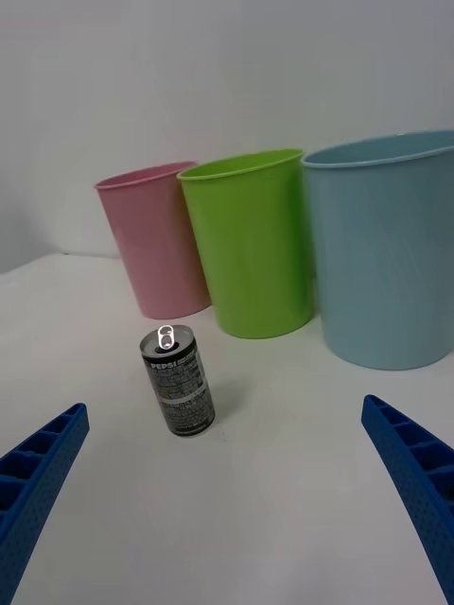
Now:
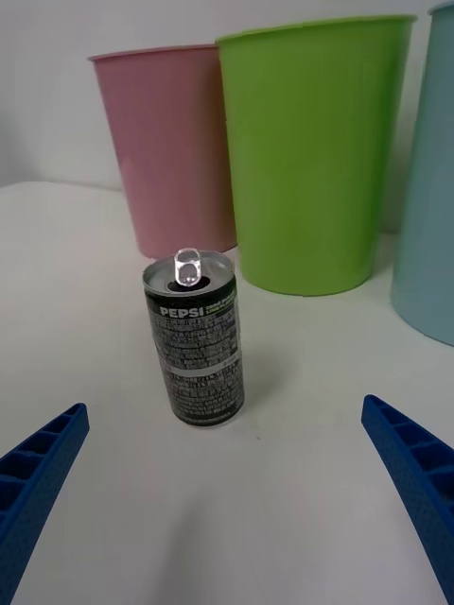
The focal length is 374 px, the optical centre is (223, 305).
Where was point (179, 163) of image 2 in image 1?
[163, 250]
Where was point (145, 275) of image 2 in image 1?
[141, 345]
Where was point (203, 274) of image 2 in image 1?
[175, 340]
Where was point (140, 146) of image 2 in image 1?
[134, 242]
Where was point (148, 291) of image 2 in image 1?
[143, 355]
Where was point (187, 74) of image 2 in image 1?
[162, 193]
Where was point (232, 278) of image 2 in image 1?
[192, 341]
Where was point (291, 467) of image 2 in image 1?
[242, 454]
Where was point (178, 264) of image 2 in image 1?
[160, 336]
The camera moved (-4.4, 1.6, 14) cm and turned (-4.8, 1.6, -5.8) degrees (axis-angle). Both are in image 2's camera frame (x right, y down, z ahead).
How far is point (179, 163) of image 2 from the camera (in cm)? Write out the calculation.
In image 1: (163, 250)
Lens distortion: small
Without the rotation = (163, 250) rotated by (4.8, -1.6, 5.8) degrees = (159, 211)
Disparity in y = 211 - 163 = 48 px
Pixels from centre = 211 - 305 = -94 px
Depth = (focal length · move down - pixels from centre · move ahead) / disparity = (374 · 1.6 - (-94) · 14) / 48 = (598.4 - (-1316)) / 48 = 1914.4 / 48 = 39.9 cm
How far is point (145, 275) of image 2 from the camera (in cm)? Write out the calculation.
In image 1: (141, 345)
Lens distortion: small
Without the rotation = (141, 345) rotated by (4.8, -1.6, 5.8) degrees = (128, 305)
Disparity in y = 305 - 275 = 30 px
Pixels from centre = 305 - 305 = 0 px
Depth = (focal length · move down - pixels from centre · move ahead) / disparity = (374 · 1.6 - 0 · 14) / 30 = (598.4 - 0) / 30 = 598.4 / 30 = 19.9 cm
